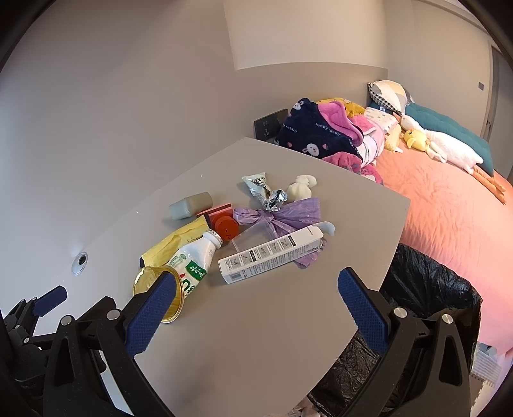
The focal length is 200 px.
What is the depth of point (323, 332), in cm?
19.7
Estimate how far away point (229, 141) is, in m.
0.545
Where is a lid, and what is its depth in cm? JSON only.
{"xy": [211, 235], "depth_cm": 27.4}
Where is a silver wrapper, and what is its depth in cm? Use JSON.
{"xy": [271, 200], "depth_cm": 31.3}
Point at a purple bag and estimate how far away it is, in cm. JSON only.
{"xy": [294, 216], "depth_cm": 30.5}
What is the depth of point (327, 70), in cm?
71.9
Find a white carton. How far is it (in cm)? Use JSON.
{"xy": [305, 241], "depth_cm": 26.0}
